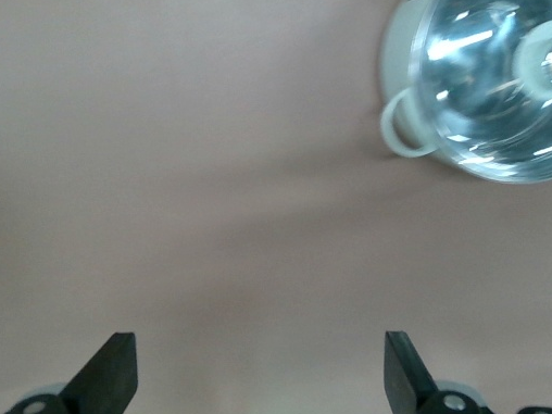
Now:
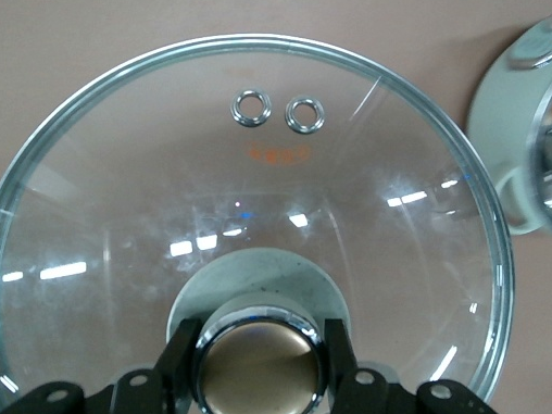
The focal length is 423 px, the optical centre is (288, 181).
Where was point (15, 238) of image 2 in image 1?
out of view
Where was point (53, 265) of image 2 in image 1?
out of view
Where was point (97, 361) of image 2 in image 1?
out of view
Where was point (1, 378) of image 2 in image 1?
out of view
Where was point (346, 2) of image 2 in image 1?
out of view
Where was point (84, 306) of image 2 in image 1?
out of view
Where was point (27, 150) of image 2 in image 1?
out of view
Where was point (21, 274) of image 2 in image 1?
out of view
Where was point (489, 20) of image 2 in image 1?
out of view
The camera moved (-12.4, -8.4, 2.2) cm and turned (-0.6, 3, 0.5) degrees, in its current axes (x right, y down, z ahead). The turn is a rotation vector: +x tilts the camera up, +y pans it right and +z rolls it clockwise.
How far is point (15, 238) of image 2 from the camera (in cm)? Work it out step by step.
Same point in image 1: out of view, so can't triangulate
Depth ~ 17.5 cm
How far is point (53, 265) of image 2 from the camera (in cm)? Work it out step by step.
Same point in image 1: out of view, so can't triangulate
Depth ~ 18.1 cm
